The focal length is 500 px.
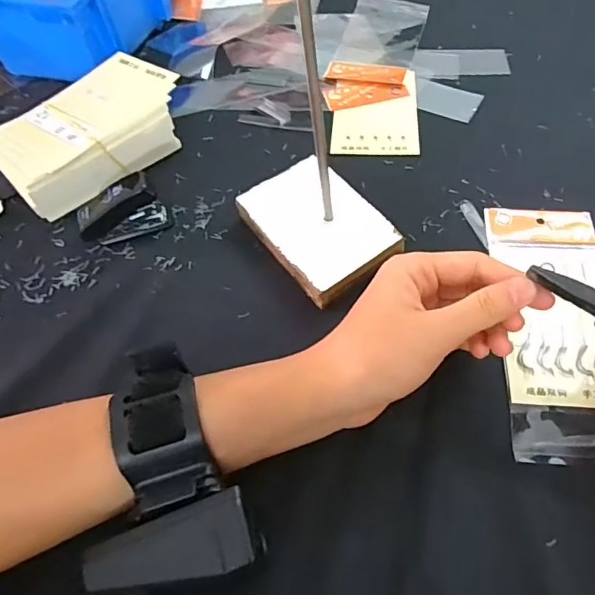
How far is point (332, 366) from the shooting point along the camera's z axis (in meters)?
0.23

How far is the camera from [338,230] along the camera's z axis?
0.32 meters

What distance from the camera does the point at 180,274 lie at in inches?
13.46

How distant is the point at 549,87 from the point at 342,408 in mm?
354

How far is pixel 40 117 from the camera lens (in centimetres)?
38.6

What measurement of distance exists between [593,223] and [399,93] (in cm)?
19.9

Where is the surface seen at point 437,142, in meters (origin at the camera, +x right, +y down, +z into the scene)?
(0.113, -0.123, 0.379)

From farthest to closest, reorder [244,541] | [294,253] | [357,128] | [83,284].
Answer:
[357,128]
[83,284]
[294,253]
[244,541]

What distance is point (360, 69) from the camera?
44.3 cm

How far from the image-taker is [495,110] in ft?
1.28

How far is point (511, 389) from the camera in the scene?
0.26 meters

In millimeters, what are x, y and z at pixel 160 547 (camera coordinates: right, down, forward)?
(-53, 100, 216)

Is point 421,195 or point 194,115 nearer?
point 421,195

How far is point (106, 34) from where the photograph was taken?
0.44m

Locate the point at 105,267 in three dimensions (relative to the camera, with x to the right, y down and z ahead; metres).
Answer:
(-0.123, -0.021, 0.350)

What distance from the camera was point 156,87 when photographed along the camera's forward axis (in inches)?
15.29

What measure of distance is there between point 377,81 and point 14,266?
1.035 ft

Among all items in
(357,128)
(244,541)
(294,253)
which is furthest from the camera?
(357,128)

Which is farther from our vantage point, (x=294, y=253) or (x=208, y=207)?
(x=208, y=207)

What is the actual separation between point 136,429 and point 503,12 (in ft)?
1.70

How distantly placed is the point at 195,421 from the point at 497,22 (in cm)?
48.3

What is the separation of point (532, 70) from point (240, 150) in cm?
27.3

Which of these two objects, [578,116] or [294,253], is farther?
[578,116]
